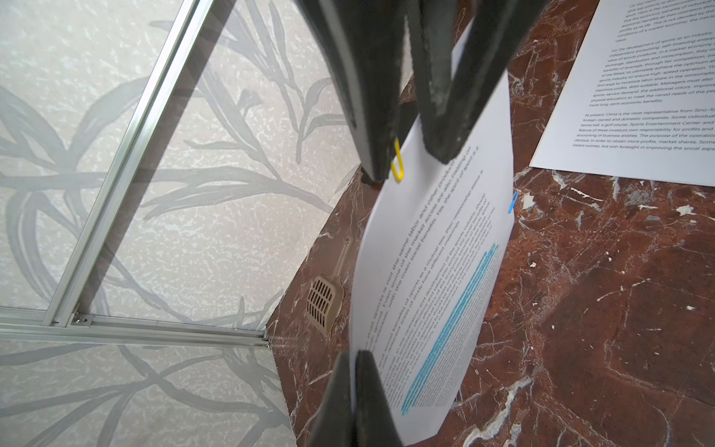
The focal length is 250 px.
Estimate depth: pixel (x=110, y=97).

Around 0.382 meters

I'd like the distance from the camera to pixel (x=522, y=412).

Around 0.263 meters

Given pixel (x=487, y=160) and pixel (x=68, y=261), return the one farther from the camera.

Pixel (x=68, y=261)

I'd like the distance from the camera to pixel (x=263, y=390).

Around 0.598 meters

